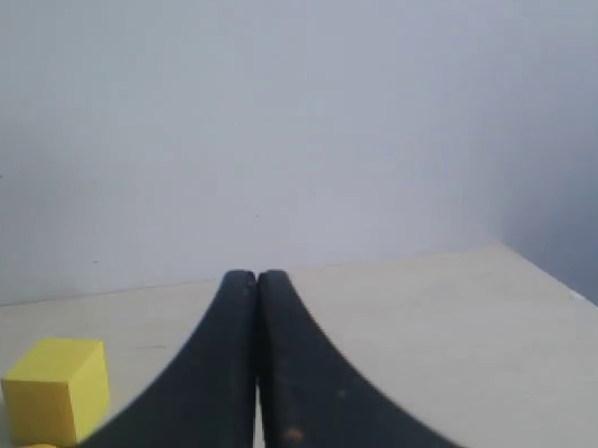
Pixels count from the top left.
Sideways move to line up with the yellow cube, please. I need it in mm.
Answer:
150 mm to the left.
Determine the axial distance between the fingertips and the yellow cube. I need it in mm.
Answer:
241 mm.
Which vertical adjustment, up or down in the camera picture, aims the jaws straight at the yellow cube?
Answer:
Down.
